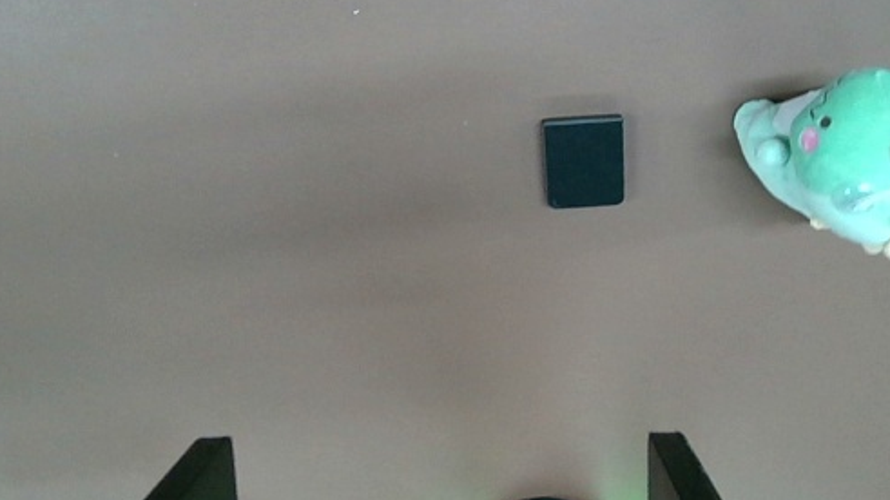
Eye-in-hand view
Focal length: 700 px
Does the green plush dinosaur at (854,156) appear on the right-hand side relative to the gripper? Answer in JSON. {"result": true}
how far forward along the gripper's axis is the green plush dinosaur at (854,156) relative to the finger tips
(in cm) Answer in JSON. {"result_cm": 31}
